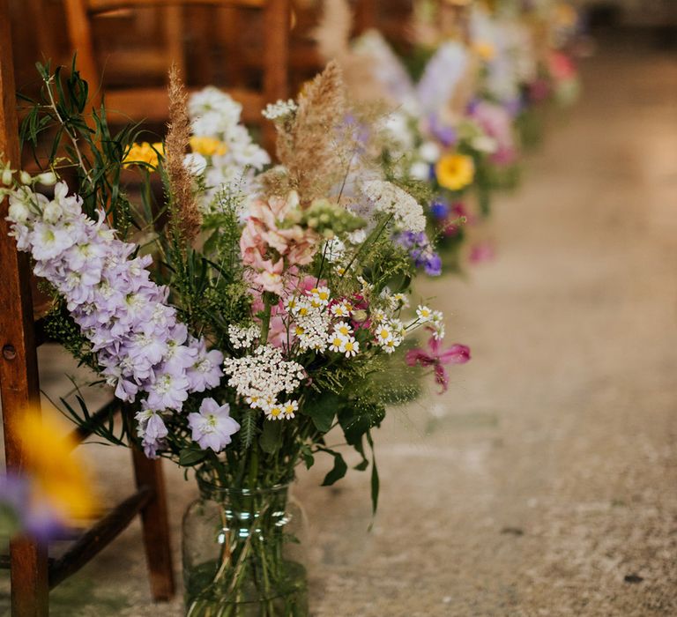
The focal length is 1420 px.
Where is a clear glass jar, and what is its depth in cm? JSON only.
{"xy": [242, 553], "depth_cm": 122.0}
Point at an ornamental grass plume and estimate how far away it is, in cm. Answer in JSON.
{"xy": [177, 167], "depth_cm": 109.8}
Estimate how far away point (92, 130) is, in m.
1.12
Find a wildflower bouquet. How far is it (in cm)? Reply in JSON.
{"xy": [229, 307], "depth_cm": 113.7}
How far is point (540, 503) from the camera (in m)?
1.62
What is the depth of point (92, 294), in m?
1.08
